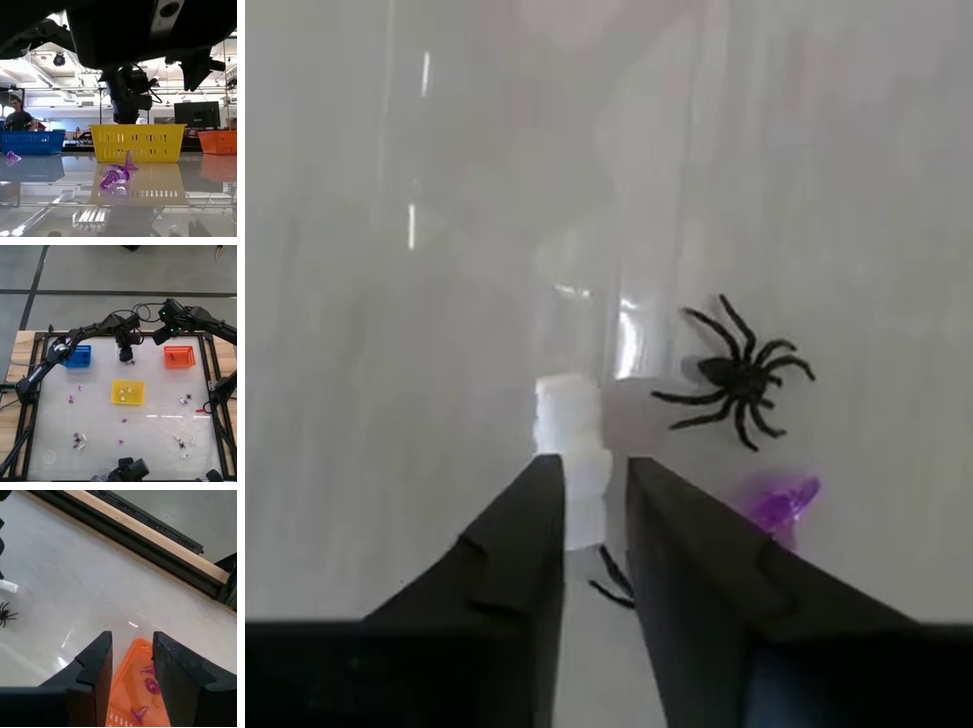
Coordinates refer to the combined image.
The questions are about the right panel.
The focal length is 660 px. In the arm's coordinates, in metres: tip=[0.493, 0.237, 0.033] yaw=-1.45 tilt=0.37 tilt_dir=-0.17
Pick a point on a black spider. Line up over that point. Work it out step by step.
Black spider: pixel (739, 378)
Where the gripper would land: (574, 463)
Offset right in the picture: about 0.035 m
Offset up in the picture: about 0.018 m
Picture right, in the arm's axes = (cos(yaw), sin(yaw)) = (cos(-1.45), sin(-1.45)) = (0.121, -0.993)
Picture up, in the arm's axes = (-sin(yaw), cos(yaw)) = (0.993, 0.121)
Move = offset right * picture right + offset up * picture up = 0.035 * (0.121, -0.993) + 0.018 * (0.993, 0.121) = (0.022, -0.033) m
Target = tip + move = (0.493, 0.237) + (0.022, -0.033) = (0.515, 0.204) m
Distance to move = sqrt(0.022^2 + (-0.033)^2) = 0.040 m
Lined up to begin with (within 0.02 m)? 0.040 >= 0.02, so no
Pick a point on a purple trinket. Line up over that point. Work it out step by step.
Purple trinket: pixel (786, 502)
Where the gripper would land: (574, 463)
Offset right in the picture: about 0.047 m
Offset up in the picture: about -0.010 m
Picture right, in the arm's axes = (cos(yaw), sin(yaw)) = (cos(-1.45), sin(-1.45)) = (0.121, -0.993)
Picture up, in the arm's axes = (-sin(yaw), cos(yaw)) = (0.993, 0.121)
Move = offset right * picture right + offset up * picture up = 0.047 * (0.121, -0.993) + (-0.010) * (0.993, 0.121) = (-0.004, -0.048) m
Target = tip + move = (0.493, 0.237) + (-0.004, -0.048) = (0.489, 0.189) m
Distance to move = sqrt((-0.004)^2 + (-0.048)^2) = 0.048 m
Lined up to begin with (within 0.02 m)? 0.048 >= 0.02, so no
